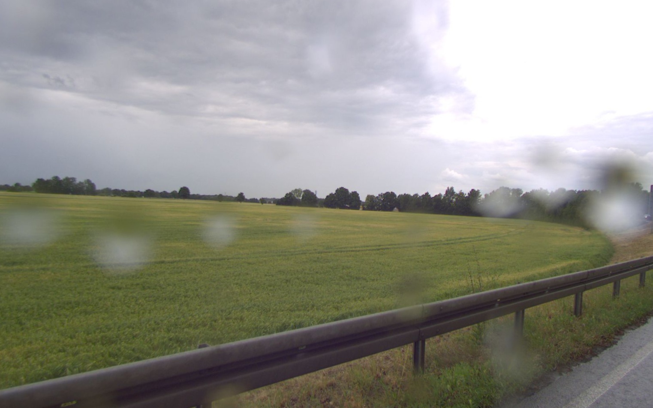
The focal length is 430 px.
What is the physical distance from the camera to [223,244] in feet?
96.5

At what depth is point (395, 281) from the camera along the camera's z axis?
16775 mm

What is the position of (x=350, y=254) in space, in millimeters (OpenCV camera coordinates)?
(1481, 3059, 26435)

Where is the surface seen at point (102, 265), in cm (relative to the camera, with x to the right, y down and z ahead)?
(-950, 252, 1790)

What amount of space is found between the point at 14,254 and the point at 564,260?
30875mm

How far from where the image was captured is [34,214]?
50.9m

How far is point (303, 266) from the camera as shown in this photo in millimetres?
19471

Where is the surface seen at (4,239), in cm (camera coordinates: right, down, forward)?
(-1959, 207, 2571)

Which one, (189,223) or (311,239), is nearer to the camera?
(311,239)

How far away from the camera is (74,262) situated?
59.3 feet

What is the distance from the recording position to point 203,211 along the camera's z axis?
7920 centimetres

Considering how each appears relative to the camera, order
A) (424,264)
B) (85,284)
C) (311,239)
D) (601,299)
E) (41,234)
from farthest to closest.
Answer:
(311,239), (41,234), (424,264), (85,284), (601,299)

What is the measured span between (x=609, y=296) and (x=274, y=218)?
68.3 meters

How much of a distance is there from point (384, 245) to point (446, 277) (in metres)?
14.6

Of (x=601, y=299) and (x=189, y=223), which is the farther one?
(x=189, y=223)

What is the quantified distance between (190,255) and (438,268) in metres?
13.1

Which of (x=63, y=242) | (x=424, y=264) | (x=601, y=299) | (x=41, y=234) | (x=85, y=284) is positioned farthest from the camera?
(x=41, y=234)

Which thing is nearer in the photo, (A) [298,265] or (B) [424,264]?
(A) [298,265]

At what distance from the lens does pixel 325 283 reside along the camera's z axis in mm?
15909

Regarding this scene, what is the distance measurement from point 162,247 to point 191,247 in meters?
1.72

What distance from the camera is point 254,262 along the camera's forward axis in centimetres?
2110

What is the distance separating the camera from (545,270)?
20.7m

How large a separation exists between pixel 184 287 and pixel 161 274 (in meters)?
3.07
